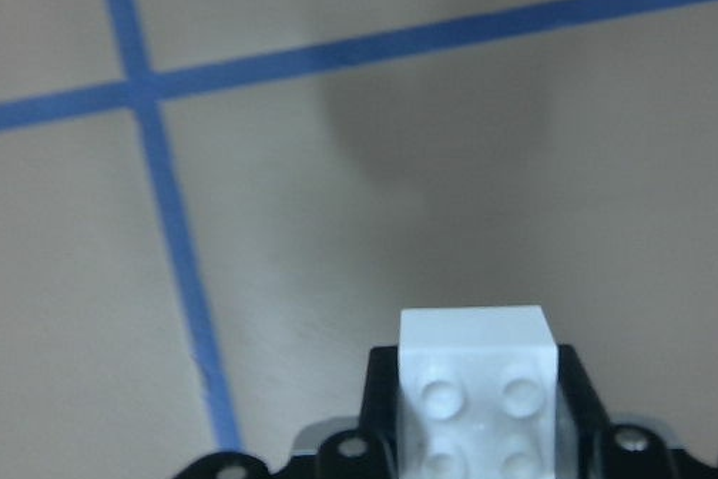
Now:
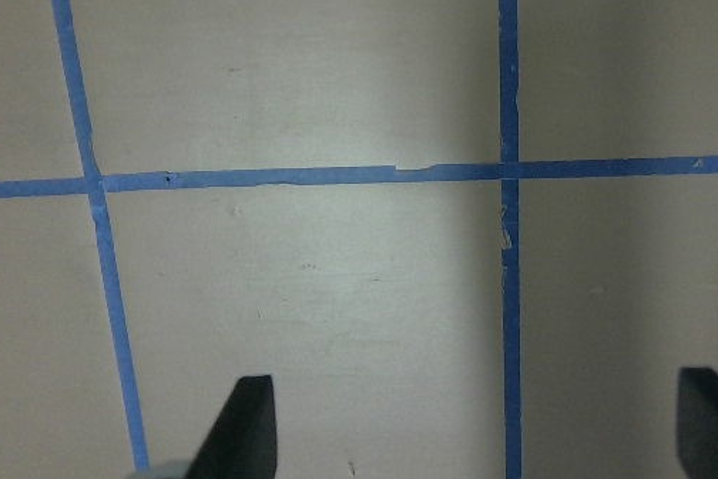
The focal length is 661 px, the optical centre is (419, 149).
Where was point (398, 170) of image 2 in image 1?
out of view
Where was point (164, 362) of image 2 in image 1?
out of view
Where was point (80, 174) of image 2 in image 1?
out of view
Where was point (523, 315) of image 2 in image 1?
out of view
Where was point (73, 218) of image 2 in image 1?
out of view
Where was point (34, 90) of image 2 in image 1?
out of view
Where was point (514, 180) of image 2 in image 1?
out of view
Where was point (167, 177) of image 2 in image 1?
out of view
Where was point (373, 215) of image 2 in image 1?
out of view
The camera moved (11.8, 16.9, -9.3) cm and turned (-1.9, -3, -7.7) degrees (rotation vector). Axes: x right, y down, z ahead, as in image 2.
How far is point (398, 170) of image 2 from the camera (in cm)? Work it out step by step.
Same point in image 1: out of view, so can't triangulate
Depth ≈ 37.2 cm
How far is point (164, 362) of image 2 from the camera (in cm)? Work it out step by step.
Same point in image 1: out of view, so can't triangulate
Depth ≈ 41.0 cm
